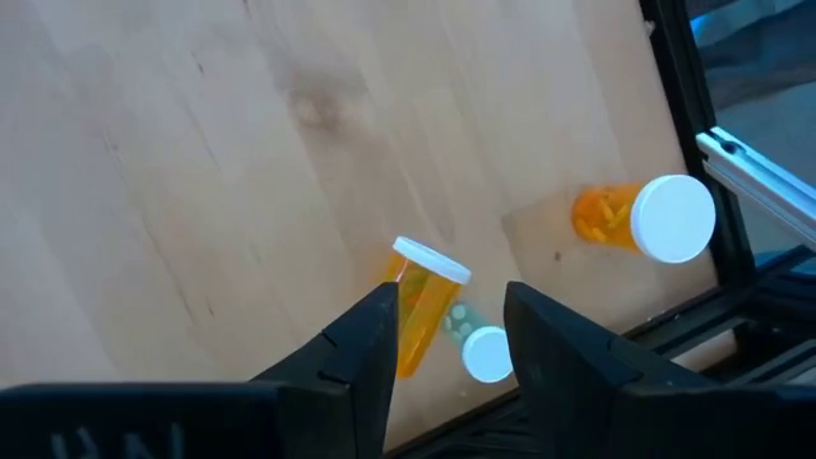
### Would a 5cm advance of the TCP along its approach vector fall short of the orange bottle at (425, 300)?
Yes

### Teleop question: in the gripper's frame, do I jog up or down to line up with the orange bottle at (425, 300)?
Down

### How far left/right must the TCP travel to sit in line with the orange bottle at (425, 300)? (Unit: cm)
Left: 0.3cm

